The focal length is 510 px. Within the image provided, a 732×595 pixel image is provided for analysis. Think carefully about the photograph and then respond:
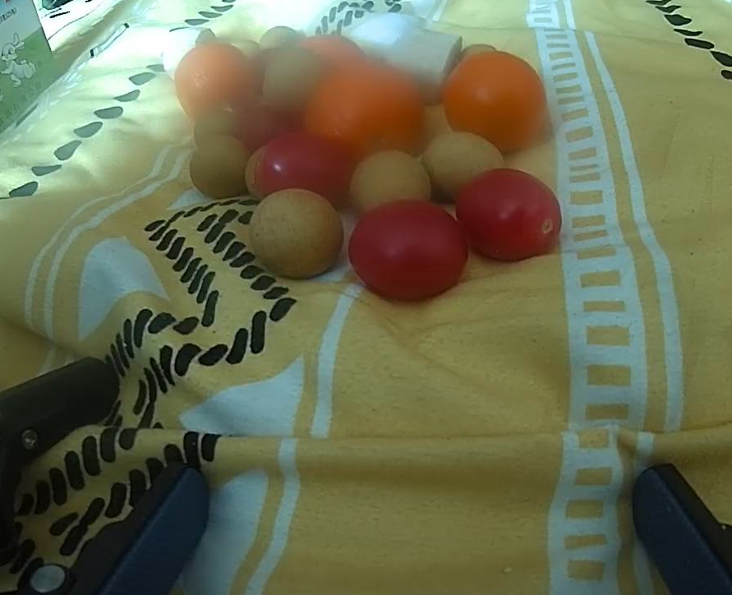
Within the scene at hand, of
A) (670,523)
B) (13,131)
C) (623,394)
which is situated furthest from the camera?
(13,131)

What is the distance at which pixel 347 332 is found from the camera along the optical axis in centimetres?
11.3

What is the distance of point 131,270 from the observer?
0.13 metres

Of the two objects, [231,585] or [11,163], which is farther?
[11,163]

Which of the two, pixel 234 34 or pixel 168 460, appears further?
pixel 234 34

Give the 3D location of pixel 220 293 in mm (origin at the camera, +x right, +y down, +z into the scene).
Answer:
(-39, -1, 132)

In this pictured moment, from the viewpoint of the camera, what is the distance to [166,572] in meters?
0.08

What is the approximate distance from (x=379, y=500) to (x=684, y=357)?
7.4 centimetres

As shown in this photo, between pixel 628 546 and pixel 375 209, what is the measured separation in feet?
0.34

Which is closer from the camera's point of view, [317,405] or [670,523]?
[670,523]

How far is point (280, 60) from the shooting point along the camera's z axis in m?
0.17

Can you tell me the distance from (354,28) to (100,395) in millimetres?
204

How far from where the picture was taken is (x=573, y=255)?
122 millimetres

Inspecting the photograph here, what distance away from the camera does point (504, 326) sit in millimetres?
113

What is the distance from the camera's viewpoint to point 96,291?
0.13 meters

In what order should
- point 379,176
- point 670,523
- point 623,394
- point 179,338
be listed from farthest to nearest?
point 379,176, point 179,338, point 623,394, point 670,523

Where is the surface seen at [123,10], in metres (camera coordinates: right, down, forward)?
(-0.234, -0.274, 0.383)

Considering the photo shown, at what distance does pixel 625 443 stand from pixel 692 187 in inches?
3.38

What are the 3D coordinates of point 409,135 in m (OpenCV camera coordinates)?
(0.014, -0.055, 0.165)

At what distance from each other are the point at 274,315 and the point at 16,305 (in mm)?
96

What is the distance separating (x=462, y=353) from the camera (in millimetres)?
112

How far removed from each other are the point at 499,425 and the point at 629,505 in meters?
0.03

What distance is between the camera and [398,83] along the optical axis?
16.5cm
